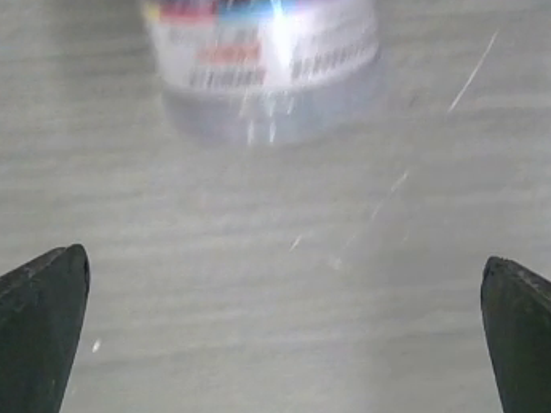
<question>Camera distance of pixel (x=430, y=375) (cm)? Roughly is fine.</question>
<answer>28 cm</answer>
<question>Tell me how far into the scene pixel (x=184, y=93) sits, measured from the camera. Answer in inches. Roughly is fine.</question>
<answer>6 in</answer>
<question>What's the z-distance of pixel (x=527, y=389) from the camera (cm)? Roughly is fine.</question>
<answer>12 cm</answer>
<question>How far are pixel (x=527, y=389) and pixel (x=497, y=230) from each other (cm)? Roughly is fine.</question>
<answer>14 cm</answer>
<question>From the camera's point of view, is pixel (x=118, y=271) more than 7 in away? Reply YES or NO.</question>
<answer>YES</answer>
